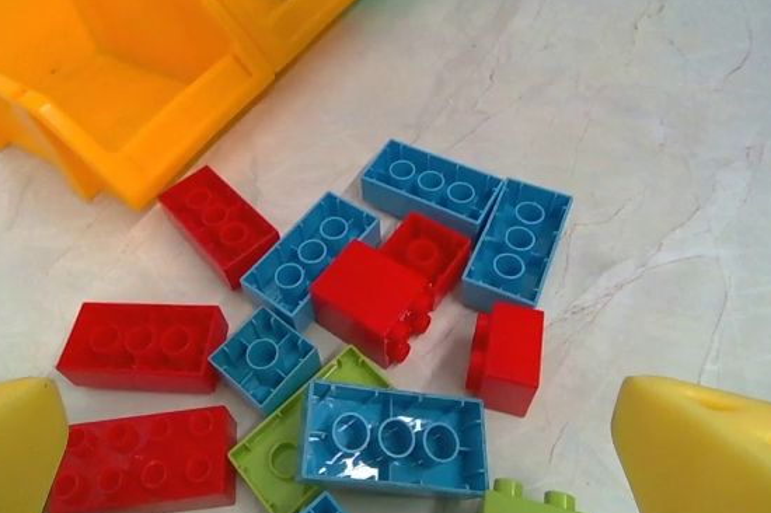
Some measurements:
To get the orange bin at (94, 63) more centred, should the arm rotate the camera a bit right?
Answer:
No.
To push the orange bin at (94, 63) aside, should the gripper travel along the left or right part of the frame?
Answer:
Left.
